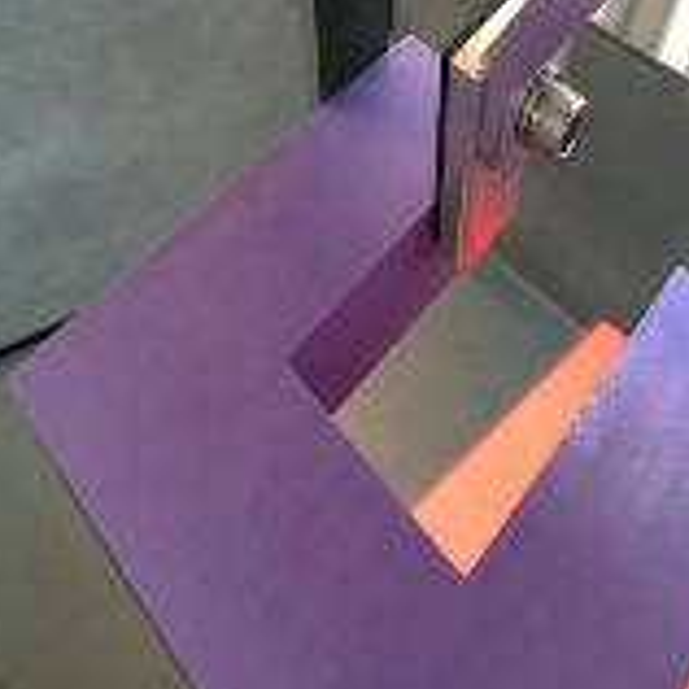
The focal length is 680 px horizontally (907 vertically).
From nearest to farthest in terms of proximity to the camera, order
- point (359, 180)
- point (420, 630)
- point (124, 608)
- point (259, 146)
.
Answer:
point (420, 630)
point (359, 180)
point (124, 608)
point (259, 146)

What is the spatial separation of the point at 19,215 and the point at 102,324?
0.260m

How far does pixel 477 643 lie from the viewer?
0.463 ft

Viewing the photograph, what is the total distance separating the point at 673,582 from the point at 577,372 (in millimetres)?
249

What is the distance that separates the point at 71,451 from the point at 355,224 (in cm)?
8.3

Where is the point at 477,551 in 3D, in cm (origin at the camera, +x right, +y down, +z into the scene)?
(5.8, 6.7, 29.5)

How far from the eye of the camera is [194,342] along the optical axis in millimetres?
172

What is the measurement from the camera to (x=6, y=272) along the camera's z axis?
38.7 centimetres

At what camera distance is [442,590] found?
14.6 cm

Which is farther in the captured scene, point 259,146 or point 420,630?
point 259,146

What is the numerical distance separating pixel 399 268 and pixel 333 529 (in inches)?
2.53

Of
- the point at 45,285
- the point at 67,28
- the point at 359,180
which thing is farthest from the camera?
the point at 67,28

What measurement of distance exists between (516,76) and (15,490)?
0.946 feet

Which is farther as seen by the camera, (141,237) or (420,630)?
(141,237)

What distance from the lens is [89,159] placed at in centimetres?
42.4

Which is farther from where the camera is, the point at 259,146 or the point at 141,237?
the point at 259,146

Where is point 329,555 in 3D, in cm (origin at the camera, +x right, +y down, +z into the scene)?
(-0.3, 3.4, 14.9)

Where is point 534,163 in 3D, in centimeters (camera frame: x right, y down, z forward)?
(14.6, -10.4, 51.2)

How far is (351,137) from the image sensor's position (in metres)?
0.201

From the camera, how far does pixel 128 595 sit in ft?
1.035

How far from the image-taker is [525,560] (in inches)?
5.81

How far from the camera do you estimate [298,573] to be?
0.147m
